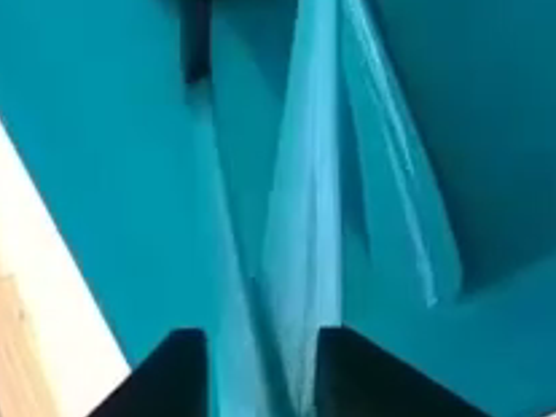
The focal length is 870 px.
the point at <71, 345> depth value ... 230 millimeters
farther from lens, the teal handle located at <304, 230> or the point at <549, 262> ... the point at <549, 262>
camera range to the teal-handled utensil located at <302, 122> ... 121 millimeters
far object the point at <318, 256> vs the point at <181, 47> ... the point at <181, 47>
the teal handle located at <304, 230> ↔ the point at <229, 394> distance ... 24 millimeters
